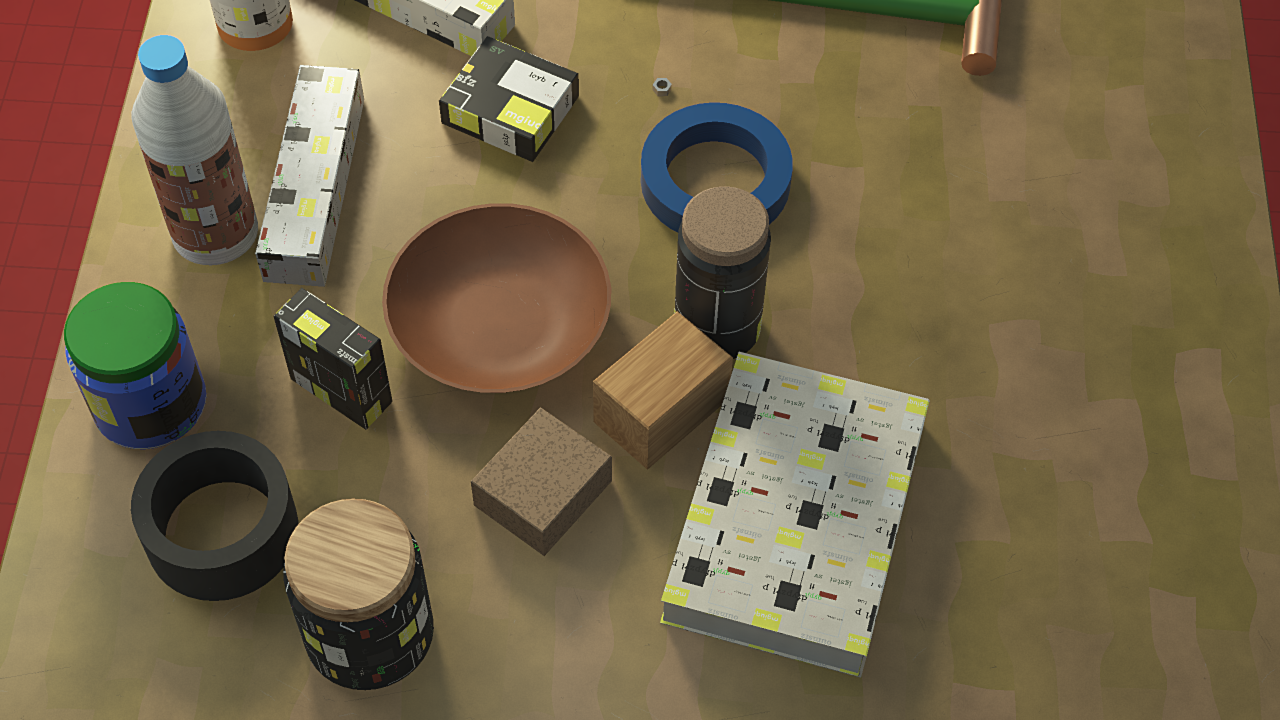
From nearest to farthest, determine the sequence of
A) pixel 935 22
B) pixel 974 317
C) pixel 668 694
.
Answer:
pixel 668 694, pixel 974 317, pixel 935 22

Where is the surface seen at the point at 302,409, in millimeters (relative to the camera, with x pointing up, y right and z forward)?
(-35, -236, 1347)

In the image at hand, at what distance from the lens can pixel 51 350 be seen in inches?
83.53

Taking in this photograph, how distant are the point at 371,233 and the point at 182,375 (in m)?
0.206

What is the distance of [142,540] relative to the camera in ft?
4.061

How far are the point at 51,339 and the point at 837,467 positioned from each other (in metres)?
1.154

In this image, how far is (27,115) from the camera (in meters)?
2.298

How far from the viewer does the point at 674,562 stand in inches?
49.13

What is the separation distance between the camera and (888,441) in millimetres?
1297

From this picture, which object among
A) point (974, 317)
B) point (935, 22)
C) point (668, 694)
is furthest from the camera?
point (935, 22)

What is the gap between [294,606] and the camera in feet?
3.812

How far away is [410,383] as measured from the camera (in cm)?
135.9

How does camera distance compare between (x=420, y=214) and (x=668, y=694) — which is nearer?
(x=668, y=694)

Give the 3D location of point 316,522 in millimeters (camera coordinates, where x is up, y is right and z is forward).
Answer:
(-99, -197, 1170)

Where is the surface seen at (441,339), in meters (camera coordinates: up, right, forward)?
(0.015, -0.142, 1.373)

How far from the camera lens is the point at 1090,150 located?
1476mm

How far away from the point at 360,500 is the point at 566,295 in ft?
0.909

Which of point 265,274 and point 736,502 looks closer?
point 736,502

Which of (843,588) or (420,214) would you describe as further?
(420,214)

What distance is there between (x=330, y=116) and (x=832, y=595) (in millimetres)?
527

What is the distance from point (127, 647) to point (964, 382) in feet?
1.964

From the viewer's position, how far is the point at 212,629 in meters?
1.257

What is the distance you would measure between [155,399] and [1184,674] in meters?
0.697
